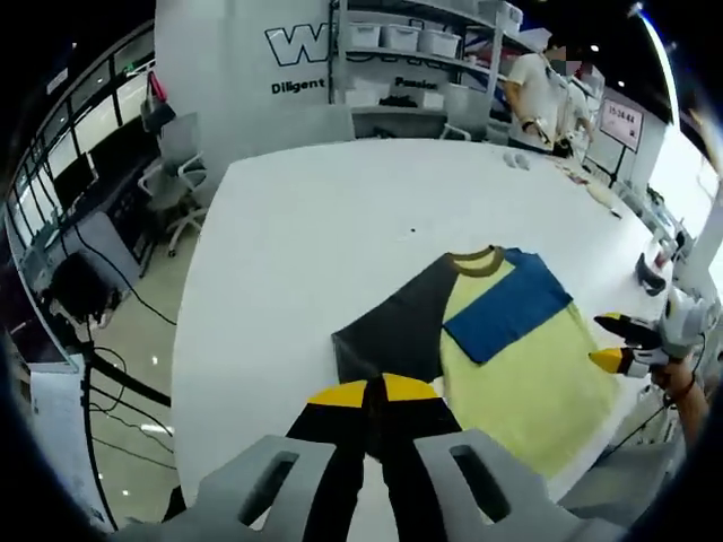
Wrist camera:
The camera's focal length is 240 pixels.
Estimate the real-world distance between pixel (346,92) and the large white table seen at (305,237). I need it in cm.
approx 169.2 cm
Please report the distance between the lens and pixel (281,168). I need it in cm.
It's roughly 69.3 cm from the lens.
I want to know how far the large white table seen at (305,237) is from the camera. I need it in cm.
The large white table seen at (305,237) sits about 46.6 cm away.
